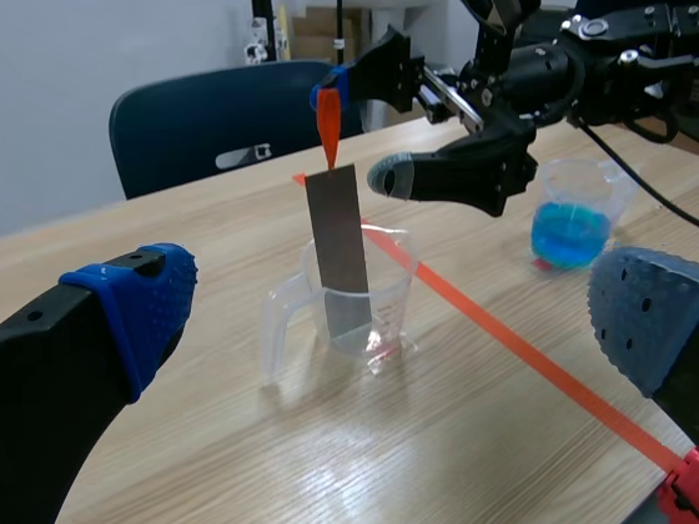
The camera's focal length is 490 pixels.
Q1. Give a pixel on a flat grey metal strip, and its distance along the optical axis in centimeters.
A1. (x=340, y=260), 41.4 cm

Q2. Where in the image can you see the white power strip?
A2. I can't answer that: there isn't a white power strip in the photo.

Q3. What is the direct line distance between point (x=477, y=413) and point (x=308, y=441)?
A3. 13.2 cm

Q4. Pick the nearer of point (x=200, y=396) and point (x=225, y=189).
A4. Point (x=200, y=396)

